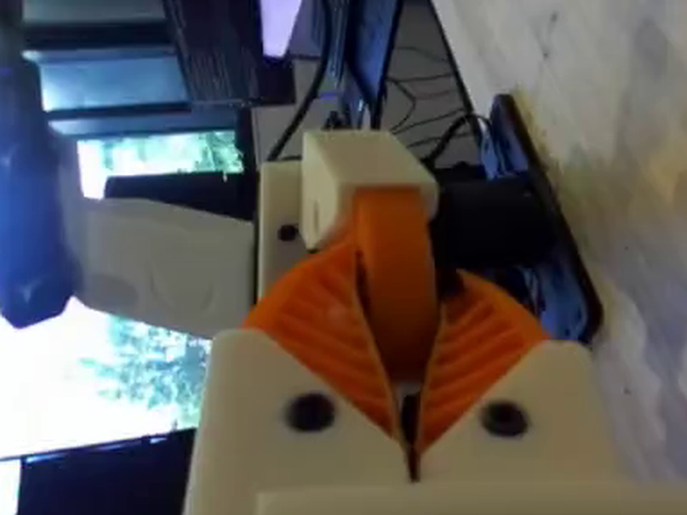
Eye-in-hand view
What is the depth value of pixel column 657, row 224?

30.9cm

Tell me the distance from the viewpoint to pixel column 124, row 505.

176.1cm

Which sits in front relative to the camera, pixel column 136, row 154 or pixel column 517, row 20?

pixel column 517, row 20

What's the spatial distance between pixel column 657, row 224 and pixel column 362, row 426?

23.1cm

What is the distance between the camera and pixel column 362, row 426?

14.1cm

